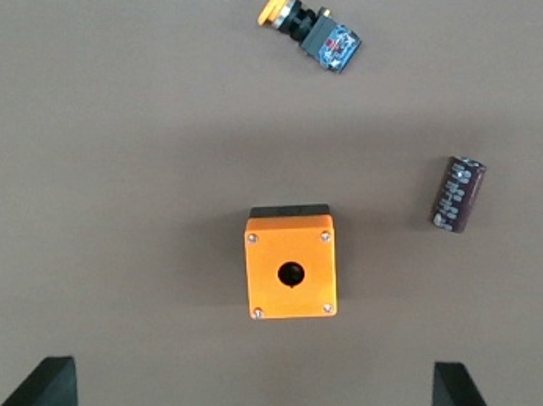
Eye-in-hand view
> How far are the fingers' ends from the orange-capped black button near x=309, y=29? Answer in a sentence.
The gap between the jaw tips and the orange-capped black button near x=309, y=29 is about 36.0 cm.
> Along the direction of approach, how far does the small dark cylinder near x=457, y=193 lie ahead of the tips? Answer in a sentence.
Measured along the approach axis, the fingertips are short of the small dark cylinder near x=457, y=193 by 35.4 cm.
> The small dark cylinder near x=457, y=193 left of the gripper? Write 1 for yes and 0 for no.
0
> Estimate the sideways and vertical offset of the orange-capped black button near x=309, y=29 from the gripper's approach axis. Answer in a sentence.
The alignment correction needed for the orange-capped black button near x=309, y=29 in the end effector's frame is 2.1 cm to the right and 12.3 cm up.
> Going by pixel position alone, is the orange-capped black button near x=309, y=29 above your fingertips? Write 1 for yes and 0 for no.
1.
